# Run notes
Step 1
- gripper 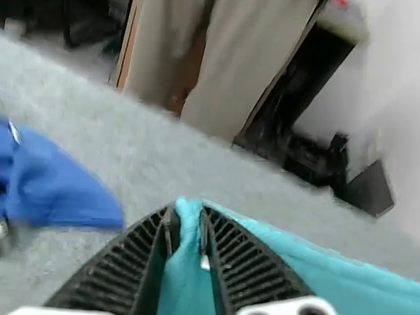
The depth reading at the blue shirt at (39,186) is 313 mm.
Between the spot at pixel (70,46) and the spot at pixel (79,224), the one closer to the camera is the spot at pixel (79,224).
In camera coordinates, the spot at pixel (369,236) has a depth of 475 mm.
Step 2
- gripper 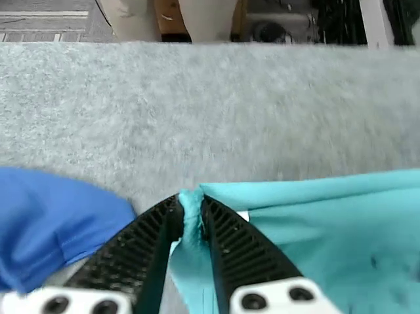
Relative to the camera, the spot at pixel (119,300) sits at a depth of 71 mm.
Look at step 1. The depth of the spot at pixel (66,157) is 353 mm.
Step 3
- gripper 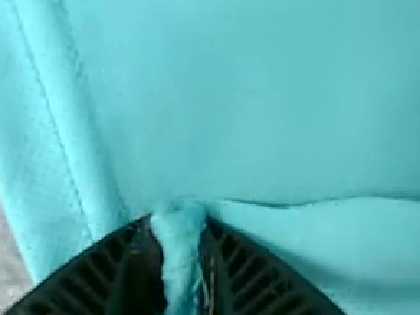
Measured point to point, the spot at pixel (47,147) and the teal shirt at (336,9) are 59 mm apart.
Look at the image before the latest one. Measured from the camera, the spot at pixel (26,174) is 259 mm away.
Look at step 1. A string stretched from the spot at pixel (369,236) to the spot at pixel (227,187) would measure 210 mm.
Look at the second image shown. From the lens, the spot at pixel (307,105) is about 295 mm away.
